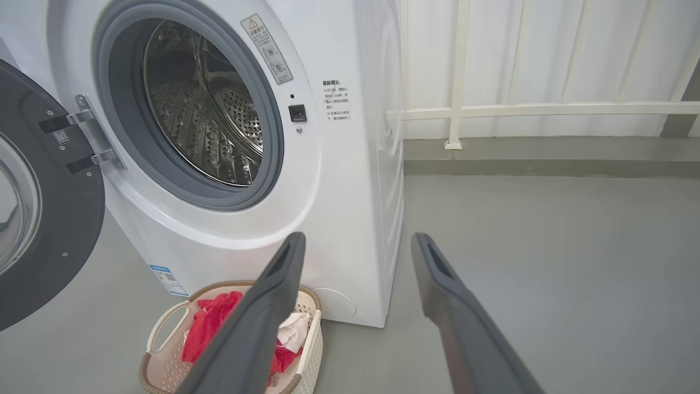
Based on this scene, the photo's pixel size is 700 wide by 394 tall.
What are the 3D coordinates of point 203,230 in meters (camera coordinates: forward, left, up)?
(0.524, 0.294, -0.067)

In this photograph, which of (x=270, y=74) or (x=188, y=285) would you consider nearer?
(x=270, y=74)

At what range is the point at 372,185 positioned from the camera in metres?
0.366

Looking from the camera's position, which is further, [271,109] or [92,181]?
[92,181]

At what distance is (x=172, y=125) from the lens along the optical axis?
60.8 centimetres

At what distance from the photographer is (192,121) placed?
2.104 feet

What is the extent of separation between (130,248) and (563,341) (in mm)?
1238

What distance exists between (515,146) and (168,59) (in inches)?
44.89

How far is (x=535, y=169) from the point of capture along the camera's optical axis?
0.956m

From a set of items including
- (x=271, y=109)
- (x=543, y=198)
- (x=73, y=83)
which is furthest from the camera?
(x=543, y=198)

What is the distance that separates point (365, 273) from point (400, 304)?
0.194 meters

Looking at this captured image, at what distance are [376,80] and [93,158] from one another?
0.501m

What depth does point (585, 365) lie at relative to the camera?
43.2cm

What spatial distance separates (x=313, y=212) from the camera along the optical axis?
1.337 feet

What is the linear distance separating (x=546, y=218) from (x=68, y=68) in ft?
3.698

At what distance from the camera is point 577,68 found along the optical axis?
2.934 feet

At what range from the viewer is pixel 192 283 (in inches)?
24.33

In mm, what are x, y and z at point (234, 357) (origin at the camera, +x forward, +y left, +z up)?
(56, 25, -34)

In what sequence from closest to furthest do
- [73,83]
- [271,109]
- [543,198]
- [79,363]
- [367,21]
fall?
[367,21] → [271,109] → [73,83] → [79,363] → [543,198]

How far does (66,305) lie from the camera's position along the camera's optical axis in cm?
69.8

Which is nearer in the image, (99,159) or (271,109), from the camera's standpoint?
(271,109)

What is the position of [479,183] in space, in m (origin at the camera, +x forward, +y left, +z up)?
(0.979, -0.469, 0.049)

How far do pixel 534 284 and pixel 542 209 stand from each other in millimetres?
325
